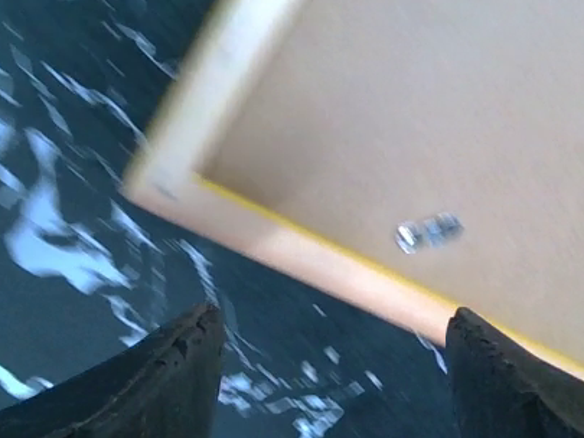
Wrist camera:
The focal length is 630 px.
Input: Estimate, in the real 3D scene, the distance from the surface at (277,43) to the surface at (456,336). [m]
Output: Somewhere around 0.108 m.
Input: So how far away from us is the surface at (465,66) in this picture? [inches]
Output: Roughly 8.0 in.
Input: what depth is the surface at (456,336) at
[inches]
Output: Close to 5.2 in.
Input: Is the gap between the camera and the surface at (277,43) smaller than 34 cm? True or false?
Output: true
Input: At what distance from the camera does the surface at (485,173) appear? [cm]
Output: I'd say 21.9 cm.
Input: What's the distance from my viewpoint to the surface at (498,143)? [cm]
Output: The camera is 21.5 cm from the surface at (498,143).
